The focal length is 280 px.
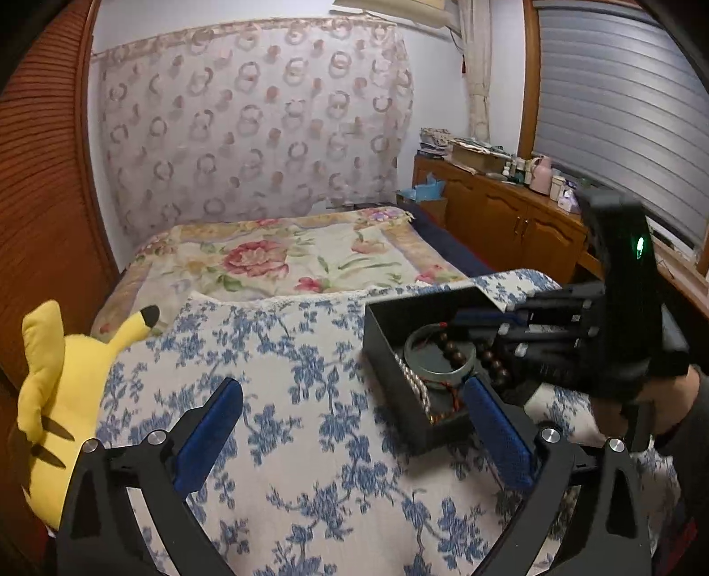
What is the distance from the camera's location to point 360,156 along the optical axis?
1.920m

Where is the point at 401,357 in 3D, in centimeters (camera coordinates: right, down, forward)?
(4.7, 6.9, 26.6)

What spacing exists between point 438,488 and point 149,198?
2.162 meters

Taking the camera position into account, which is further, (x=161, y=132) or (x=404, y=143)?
(x=404, y=143)

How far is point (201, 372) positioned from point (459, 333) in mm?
239

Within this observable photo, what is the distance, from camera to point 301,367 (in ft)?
0.826

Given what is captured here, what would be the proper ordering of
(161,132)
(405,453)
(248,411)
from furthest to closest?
(161,132), (248,411), (405,453)

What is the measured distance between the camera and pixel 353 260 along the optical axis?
3.318ft

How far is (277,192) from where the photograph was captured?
6.144 ft

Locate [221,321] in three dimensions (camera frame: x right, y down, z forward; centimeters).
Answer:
(-31.4, 7.7, 59.2)

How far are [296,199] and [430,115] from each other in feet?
4.359

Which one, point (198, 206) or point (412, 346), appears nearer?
point (412, 346)

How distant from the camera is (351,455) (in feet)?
0.593

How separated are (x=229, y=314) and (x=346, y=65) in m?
1.889

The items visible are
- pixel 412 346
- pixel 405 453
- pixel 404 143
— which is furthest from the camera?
pixel 404 143

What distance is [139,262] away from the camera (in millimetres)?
888

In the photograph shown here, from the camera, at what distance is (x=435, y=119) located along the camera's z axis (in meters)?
1.940

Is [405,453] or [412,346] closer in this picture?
[405,453]

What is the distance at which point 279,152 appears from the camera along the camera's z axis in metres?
1.718

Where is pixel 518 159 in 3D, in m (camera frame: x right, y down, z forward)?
(1.133, -0.904, 1.514)

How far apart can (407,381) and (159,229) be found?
83.96 inches

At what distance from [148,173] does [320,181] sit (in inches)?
51.08

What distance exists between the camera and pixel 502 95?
1.480 meters
